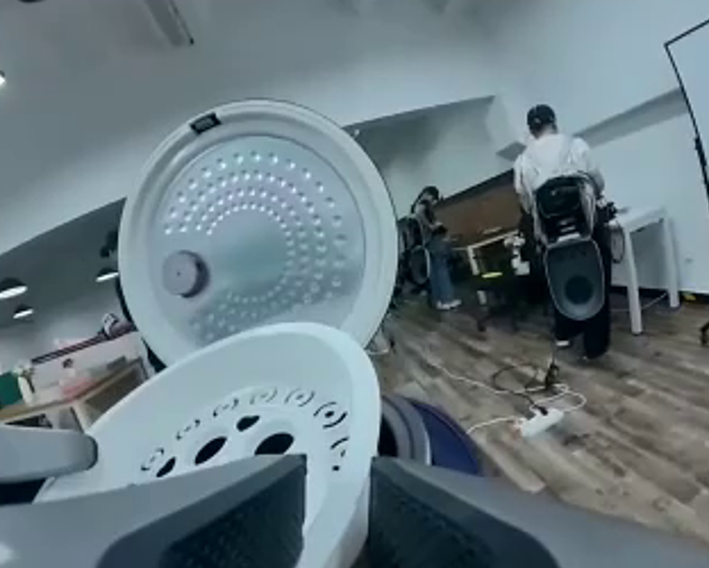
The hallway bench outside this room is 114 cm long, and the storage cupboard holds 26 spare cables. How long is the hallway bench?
The hallway bench is 114 cm long.

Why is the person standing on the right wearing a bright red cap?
The cap is actually dark, not red.

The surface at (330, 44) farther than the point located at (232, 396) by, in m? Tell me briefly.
Roughly 2.49m farther from the camera.

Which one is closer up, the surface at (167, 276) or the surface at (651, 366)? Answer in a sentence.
The surface at (167, 276) is nearer the lens.

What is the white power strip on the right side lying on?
The white power strip is lying on the wood-look floor.

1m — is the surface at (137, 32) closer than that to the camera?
no

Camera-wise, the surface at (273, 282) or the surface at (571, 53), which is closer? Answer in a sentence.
The surface at (273, 282) sits closer.

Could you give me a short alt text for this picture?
A gripper's view of a white perforated piece in front of an open round lid, with people working in the room behind.

